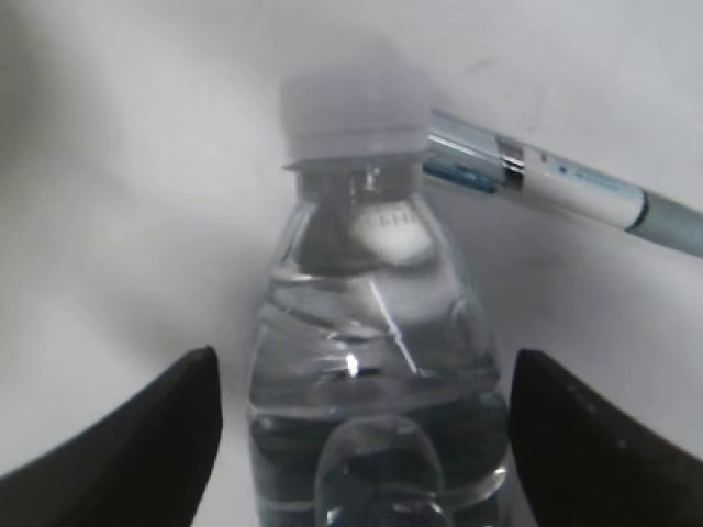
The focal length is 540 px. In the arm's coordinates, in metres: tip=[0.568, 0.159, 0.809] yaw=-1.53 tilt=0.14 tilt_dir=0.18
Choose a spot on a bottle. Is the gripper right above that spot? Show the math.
Bottle: pixel (355, 306)
Where the gripper would land: (364, 389)
Gap right in the picture ~ -0.002 m
Gap up in the picture ~ 0.015 m
Picture right, in the arm's axes = (cos(yaw), sin(yaw)) = (cos(-1.53), sin(-1.53)) = (0.041, -0.999)
Picture up, in the arm's axes = (-sin(yaw), cos(yaw)) = (0.999, 0.041)
Move = gap right * picture right + gap up * picture up = -0.002 * (0.041, -0.999) + 0.015 * (0.999, 0.041) = (0.015, 0.003) m
Target = tip + move = (0.568, 0.159) + (0.015, 0.003) = (0.583, 0.162) m
Distance to move = sqrt(0.015**2 + 0.003**2) = 0.015 m
Lined up (within 0.02 m)? 0.015 < 0.02, so yes
